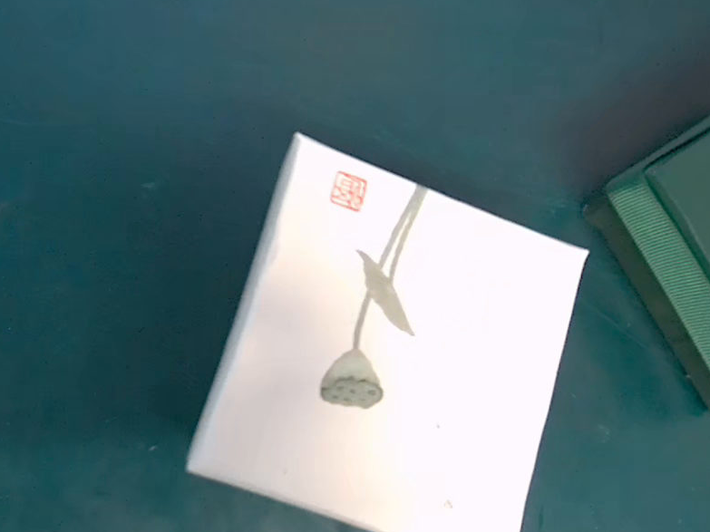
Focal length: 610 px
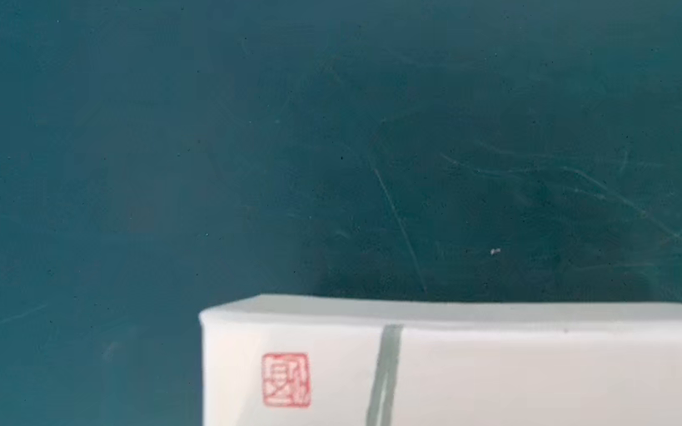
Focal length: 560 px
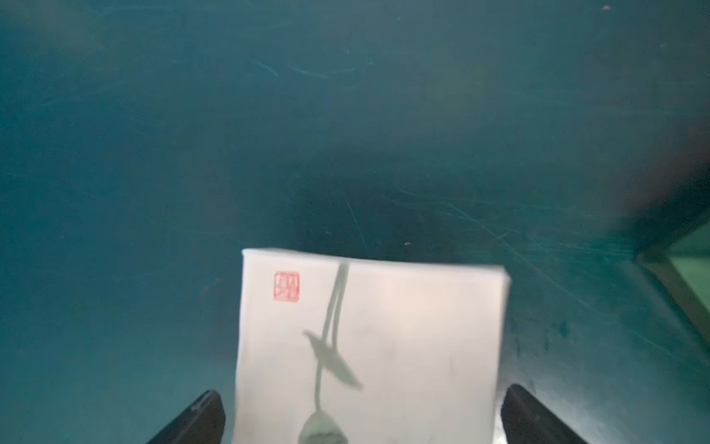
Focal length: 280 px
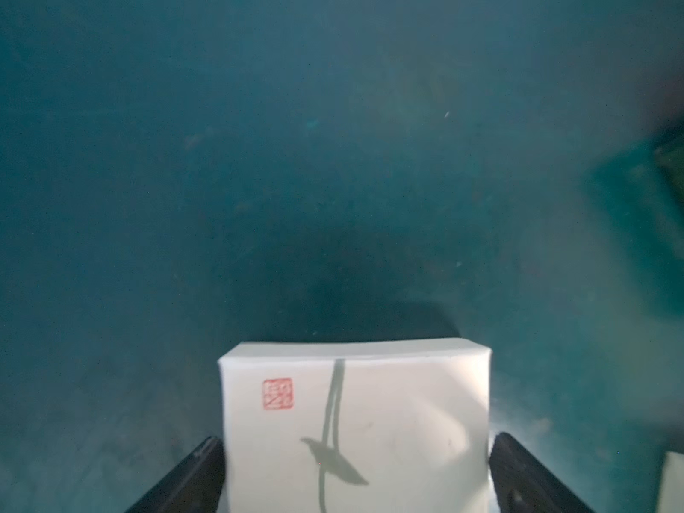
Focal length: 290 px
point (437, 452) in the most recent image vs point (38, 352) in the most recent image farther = Point (38, 352) in the most recent image.
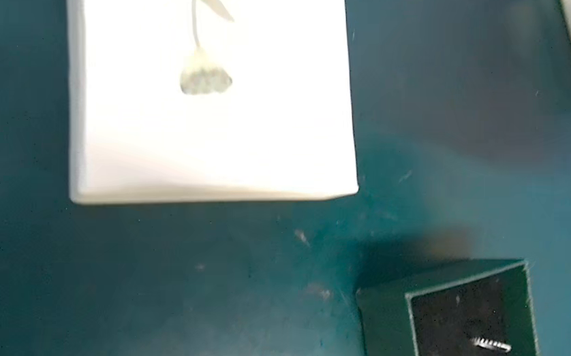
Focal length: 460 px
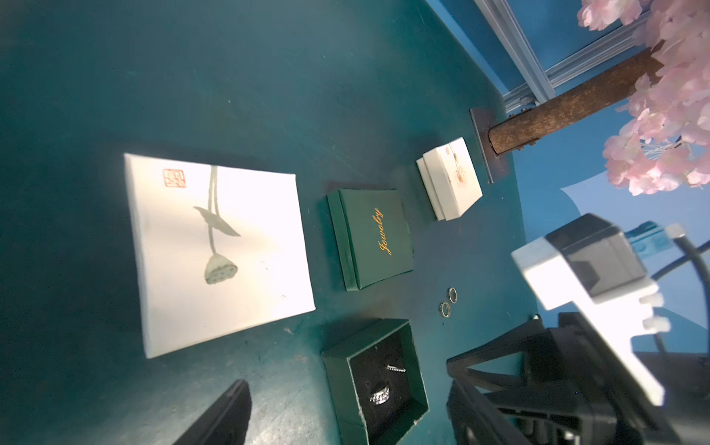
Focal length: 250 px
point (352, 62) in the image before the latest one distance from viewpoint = 20.6 cm.
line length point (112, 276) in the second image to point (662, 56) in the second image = 14.2 cm.
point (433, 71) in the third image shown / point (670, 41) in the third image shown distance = 9.4 cm.
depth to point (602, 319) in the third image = 11.2 cm.
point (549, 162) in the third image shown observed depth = 11.8 cm.
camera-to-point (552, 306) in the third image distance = 11.5 cm.
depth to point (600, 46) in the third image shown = 11.7 cm.
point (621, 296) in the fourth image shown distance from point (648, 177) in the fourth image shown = 5.0 cm.
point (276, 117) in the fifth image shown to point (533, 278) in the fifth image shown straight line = 19.6 cm.
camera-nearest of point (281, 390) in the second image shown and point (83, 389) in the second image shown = Point (281, 390) in the second image shown.
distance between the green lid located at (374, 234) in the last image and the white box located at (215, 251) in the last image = 13.5 cm.
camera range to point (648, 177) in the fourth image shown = 11.9 cm.
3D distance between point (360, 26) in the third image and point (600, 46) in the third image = 10.4 cm.
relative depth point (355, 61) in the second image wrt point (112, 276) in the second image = -2.7 cm.
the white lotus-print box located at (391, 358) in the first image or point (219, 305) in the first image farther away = Point (219, 305) in the first image.
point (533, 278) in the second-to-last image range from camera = 25.2 cm.
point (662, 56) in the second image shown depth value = 10.6 cm.
